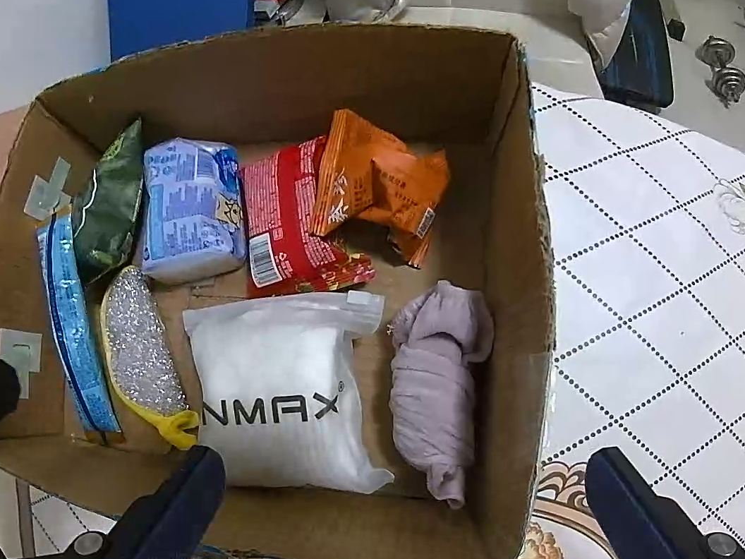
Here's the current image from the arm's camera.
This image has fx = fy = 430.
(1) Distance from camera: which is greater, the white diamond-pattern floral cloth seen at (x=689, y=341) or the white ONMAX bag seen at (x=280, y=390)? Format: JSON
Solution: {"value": "white diamond-pattern floral cloth"}
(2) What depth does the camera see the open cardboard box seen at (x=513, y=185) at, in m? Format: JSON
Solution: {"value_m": 0.203}
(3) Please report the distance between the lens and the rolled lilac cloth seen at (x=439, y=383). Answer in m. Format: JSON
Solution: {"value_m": 0.215}
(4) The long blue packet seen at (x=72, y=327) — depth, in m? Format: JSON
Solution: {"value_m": 0.226}
